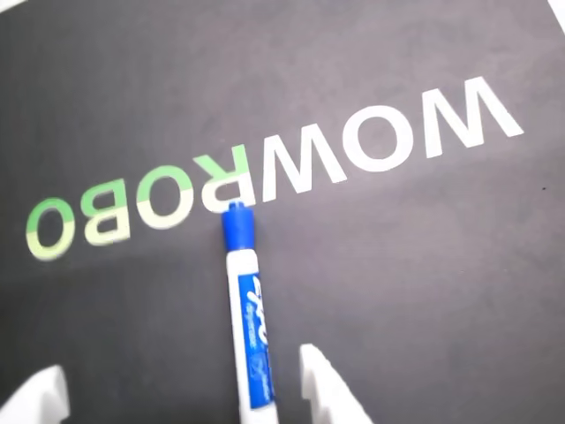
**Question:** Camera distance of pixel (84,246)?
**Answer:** Around 0.203 m.

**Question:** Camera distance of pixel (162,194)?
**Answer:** Around 0.199 m.

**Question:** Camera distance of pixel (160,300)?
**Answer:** Around 0.189 m.

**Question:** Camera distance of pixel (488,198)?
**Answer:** Around 0.165 m.

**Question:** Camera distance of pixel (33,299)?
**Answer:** Around 0.204 m.

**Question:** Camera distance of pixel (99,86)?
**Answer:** Around 0.219 m.

